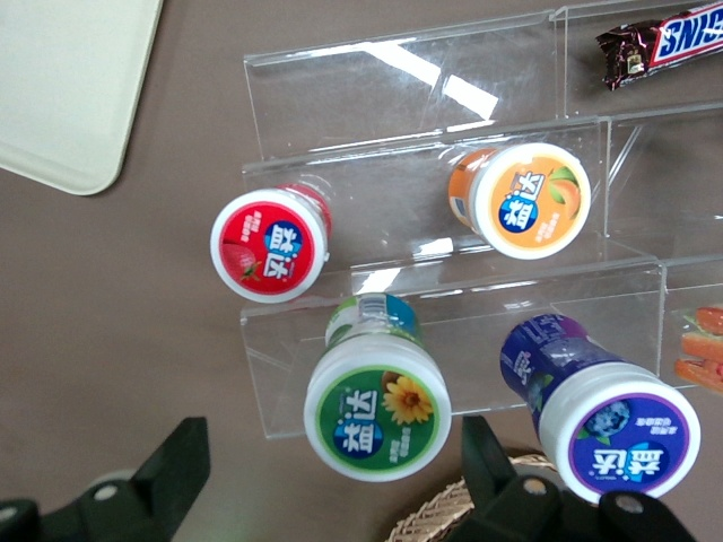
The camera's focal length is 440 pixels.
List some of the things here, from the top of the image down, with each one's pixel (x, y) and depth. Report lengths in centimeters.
1. chocolate bar: [632, 52]; 30.5 cm
2. white plastic tray: [72, 71]; 34.2 cm
3. clear acrylic display rack: [380, 127]; 35.1 cm
4. orange lid gum bottle: [528, 201]; 20.3 cm
5. red lid gum bottle: [268, 245]; 20.6 cm
6. woven basket: [437, 517]; 38.6 cm

